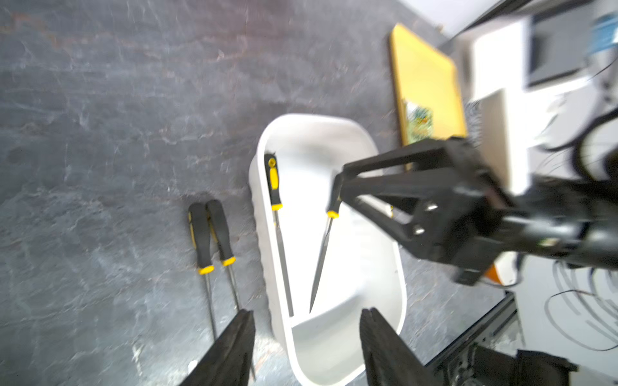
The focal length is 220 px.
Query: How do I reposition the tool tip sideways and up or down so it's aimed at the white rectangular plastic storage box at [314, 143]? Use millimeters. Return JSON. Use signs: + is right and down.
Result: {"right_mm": 10, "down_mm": -17}
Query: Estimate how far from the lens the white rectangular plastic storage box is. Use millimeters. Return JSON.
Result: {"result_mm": 283}
